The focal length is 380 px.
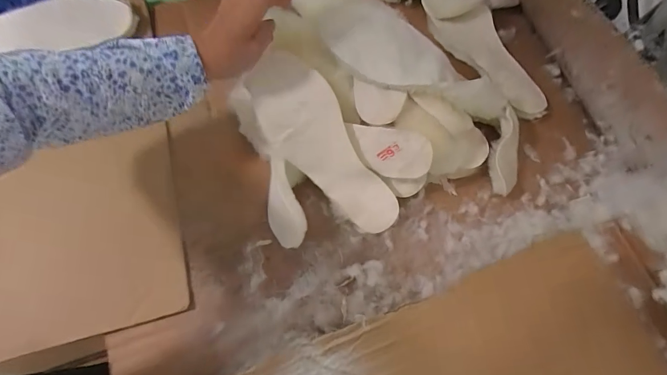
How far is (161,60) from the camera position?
14.98 inches

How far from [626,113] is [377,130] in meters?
0.344

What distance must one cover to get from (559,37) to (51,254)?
0.758 metres

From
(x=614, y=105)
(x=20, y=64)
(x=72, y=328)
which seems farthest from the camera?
(x=614, y=105)

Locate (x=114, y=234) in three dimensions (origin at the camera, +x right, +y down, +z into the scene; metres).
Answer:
(-0.271, 0.058, 0.473)

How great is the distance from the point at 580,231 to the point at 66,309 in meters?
0.634

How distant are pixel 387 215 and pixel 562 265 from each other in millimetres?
219

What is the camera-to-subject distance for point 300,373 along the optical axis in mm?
419

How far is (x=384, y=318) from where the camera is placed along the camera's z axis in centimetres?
43.3

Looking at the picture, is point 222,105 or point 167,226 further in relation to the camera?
point 222,105

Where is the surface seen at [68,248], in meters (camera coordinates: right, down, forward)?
(-0.316, 0.072, 0.454)

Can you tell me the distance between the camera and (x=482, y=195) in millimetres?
532

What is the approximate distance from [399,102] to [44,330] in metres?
0.496

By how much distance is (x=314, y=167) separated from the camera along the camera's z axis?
0.476m

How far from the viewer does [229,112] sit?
1.812 feet

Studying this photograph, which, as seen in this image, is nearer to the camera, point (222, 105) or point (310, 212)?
point (310, 212)

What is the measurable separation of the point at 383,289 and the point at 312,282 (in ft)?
0.291

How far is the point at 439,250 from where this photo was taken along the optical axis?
501 mm

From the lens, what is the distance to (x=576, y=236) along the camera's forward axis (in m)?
0.477

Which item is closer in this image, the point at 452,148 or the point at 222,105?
the point at 452,148

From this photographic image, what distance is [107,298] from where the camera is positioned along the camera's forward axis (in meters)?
0.463

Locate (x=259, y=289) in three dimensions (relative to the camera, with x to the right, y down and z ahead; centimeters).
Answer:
(-9.2, 12.7, 47.8)

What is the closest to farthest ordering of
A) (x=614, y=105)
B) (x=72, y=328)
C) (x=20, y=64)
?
(x=20, y=64) → (x=72, y=328) → (x=614, y=105)
